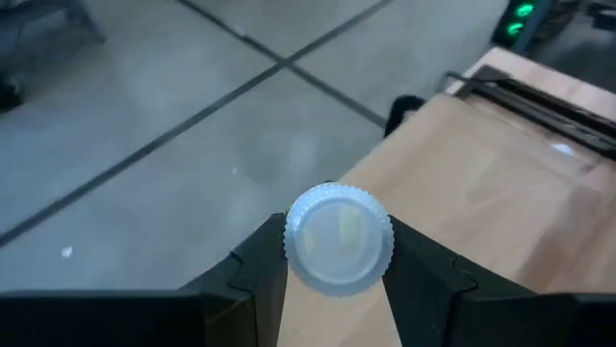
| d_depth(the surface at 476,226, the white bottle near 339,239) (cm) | 24 |
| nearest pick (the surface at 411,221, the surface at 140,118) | surface at 411,221 |
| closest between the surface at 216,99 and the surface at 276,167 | surface at 276,167 |
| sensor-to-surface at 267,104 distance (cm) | 188 |
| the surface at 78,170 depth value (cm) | 167 |
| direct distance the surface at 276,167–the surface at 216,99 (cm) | 68 |
